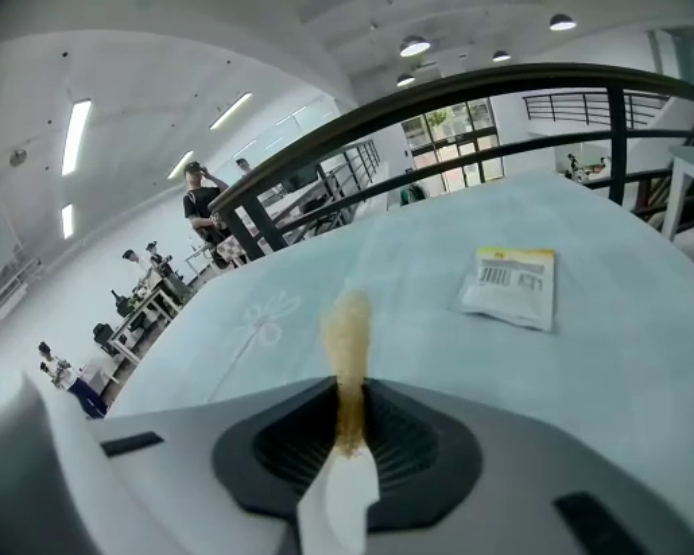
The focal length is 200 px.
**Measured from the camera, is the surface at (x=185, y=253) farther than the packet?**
yes

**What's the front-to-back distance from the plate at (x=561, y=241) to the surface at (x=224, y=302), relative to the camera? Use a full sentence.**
I don't see a plate.

